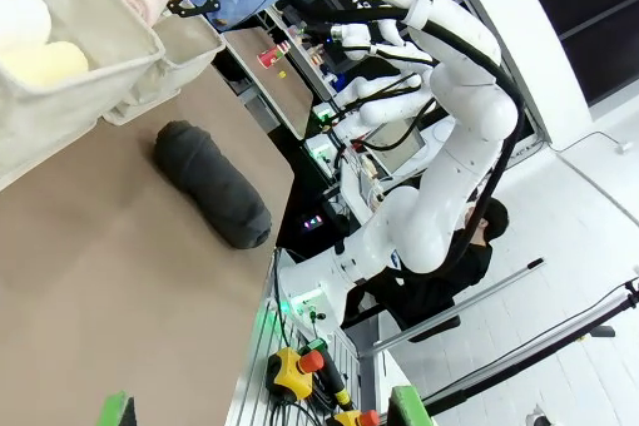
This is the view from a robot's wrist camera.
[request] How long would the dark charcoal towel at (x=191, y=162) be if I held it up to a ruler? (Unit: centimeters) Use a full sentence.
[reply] In real life, the dark charcoal towel at (x=191, y=162) is about 21.2 cm long.
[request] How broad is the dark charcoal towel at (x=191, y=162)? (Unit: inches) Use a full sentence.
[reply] Side to side, the width of the dark charcoal towel at (x=191, y=162) is about 2.7 in.
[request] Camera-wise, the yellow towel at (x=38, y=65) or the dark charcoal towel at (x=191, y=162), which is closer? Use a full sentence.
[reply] Between the yellow towel at (x=38, y=65) and the dark charcoal towel at (x=191, y=162), the lens is nearest to the yellow towel.
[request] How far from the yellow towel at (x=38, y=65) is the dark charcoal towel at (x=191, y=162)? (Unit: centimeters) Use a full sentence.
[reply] The yellow towel at (x=38, y=65) lies at a distance from the dark charcoal towel at (x=191, y=162) of about 25.7 cm.
